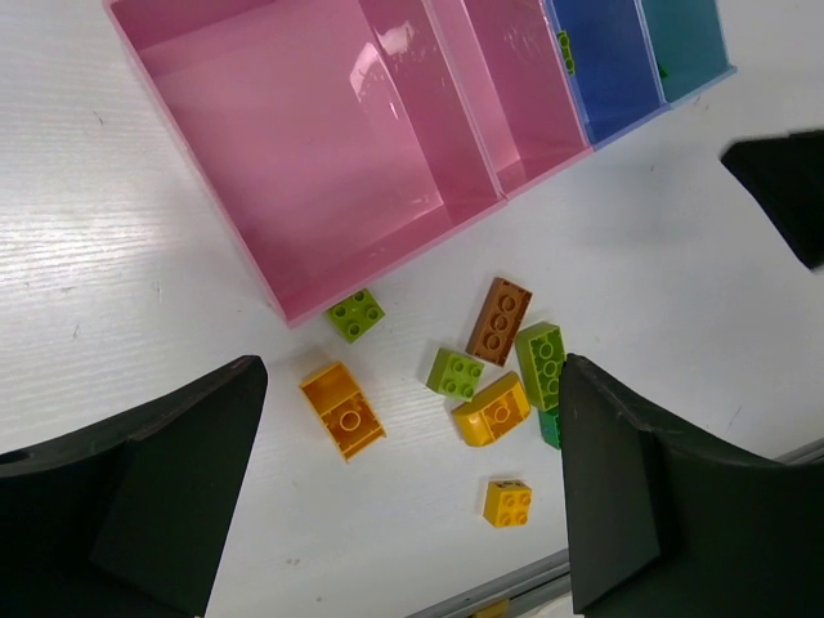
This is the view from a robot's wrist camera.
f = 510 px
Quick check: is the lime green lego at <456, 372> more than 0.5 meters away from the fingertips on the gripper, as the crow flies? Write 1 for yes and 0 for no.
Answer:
0
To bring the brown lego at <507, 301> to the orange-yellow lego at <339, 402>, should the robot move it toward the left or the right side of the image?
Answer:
Left
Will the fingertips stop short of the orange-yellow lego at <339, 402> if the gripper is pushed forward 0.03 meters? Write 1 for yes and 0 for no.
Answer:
1
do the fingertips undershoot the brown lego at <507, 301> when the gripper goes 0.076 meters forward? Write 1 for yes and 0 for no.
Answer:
1
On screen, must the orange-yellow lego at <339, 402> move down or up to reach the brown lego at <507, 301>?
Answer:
Up
